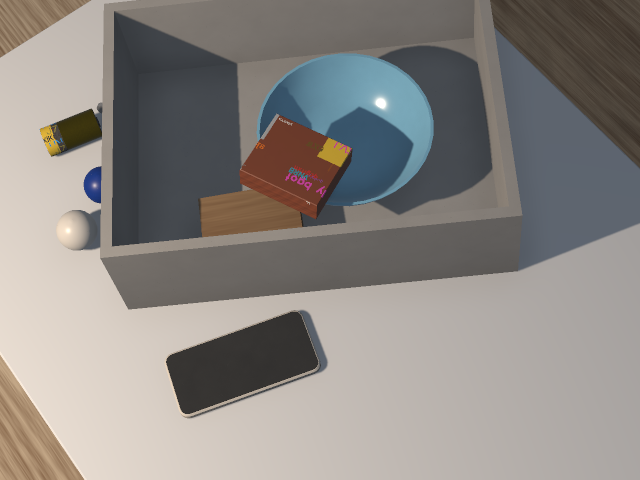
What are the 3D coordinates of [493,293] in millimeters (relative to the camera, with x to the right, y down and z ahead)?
(174, 54, 1344)

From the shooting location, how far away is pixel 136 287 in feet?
4.364

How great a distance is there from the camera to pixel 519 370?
130.4 centimetres

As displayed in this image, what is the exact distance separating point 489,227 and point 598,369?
7.05 inches

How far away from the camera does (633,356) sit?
4.262 ft

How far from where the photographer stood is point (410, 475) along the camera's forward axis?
1267 mm

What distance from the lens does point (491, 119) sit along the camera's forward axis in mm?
1355

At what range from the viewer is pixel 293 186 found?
4.275ft

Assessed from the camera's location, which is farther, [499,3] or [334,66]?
[499,3]

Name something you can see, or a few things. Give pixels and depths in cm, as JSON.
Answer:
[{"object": "battery", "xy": [71, 132], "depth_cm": 144.5}, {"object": "box", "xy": [296, 166], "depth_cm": 131.4}]

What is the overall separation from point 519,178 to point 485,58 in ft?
0.443

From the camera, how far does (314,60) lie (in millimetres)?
1402

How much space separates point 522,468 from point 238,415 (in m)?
0.279

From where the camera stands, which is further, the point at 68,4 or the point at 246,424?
the point at 68,4

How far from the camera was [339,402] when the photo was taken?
1.307 meters

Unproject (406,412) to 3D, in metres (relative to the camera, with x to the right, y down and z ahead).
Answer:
(0.084, 0.167, 1.296)

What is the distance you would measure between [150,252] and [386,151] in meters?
0.287

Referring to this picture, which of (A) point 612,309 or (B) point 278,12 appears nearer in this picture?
(A) point 612,309
